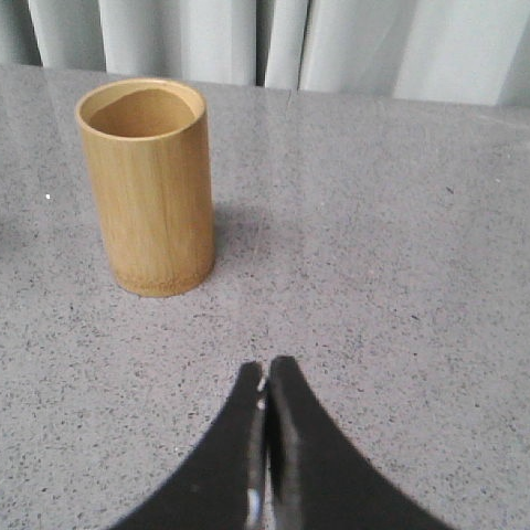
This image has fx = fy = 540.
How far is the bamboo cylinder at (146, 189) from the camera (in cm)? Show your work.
Physical size: about 14.6 cm
Endpoints: (138, 78), (155, 295)
Apparent size = sqrt((155 - 138)^2 + (295 - 78)^2) = 218 px
Depth = focal length * physical size / apparent size = 540 * 14.6 / 218 = 36.2 cm
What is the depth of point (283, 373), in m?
0.105
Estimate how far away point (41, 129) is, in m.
0.558
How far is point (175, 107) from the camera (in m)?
0.362
